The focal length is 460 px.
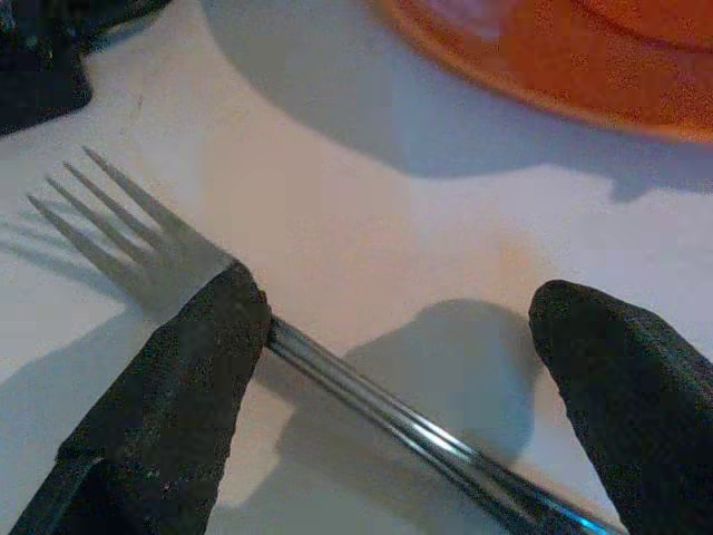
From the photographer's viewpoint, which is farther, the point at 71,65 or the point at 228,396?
the point at 71,65

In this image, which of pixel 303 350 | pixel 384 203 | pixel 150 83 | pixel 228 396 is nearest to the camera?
pixel 228 396

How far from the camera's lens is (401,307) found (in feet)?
0.38

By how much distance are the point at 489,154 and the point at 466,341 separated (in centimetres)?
6.3

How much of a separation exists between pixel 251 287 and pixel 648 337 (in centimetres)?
7.3

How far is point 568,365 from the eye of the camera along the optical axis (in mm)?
87

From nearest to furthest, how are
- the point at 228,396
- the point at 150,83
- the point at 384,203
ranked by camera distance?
the point at 228,396 → the point at 384,203 → the point at 150,83

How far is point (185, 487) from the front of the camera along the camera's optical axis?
6.5cm

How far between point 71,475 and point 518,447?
0.269 ft

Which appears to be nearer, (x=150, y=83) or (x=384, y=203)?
(x=384, y=203)

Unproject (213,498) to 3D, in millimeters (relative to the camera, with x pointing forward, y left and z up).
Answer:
(73, 24, -38)

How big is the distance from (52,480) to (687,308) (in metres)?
0.13

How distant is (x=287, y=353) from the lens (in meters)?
0.11

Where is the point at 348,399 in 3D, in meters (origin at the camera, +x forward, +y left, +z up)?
(0.102, 0.003, -0.030)

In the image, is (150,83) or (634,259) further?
(150,83)

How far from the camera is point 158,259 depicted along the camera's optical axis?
127 mm

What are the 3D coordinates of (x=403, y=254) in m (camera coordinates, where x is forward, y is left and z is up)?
(0.126, -0.012, 0.004)

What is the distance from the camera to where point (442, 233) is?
12.9 cm

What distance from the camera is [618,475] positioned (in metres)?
0.07

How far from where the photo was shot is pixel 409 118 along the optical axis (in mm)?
151

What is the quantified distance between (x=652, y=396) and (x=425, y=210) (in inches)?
3.17

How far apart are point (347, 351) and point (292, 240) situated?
3.9cm

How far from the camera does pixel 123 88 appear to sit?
183 mm
